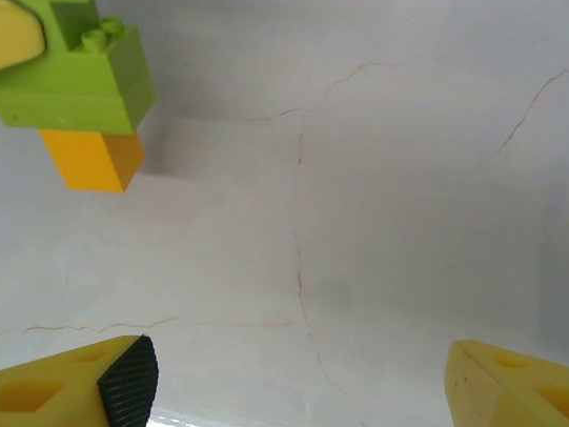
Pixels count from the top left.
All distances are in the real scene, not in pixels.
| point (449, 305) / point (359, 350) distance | 5.8 centimeters. |
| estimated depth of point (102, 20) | 17.0 centimeters. |
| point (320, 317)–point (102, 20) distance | 18.5 centimeters. |
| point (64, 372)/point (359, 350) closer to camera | Point (64, 372). |
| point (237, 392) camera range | 23.9 centimeters. |
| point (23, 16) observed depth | 15.1 centimeters. |
